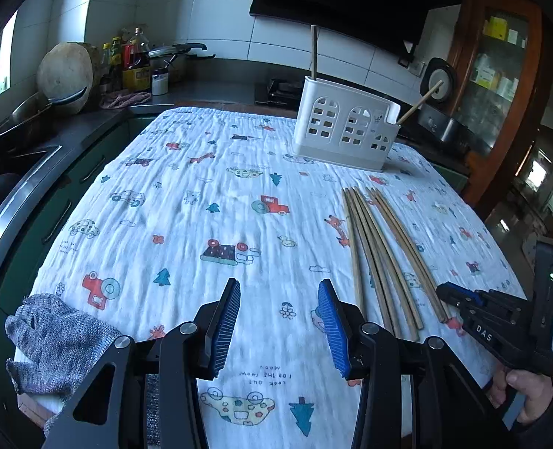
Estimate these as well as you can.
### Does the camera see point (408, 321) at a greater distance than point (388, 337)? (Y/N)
Y

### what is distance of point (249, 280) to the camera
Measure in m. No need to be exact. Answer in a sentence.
Relative to the camera, point (249, 280) sits at a depth of 0.20 m.

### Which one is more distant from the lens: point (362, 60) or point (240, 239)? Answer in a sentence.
From the camera's viewpoint, the farther of point (362, 60) and point (240, 239) is point (362, 60).

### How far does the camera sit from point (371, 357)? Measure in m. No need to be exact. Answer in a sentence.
The camera sees point (371, 357) at a depth of 0.06 m.

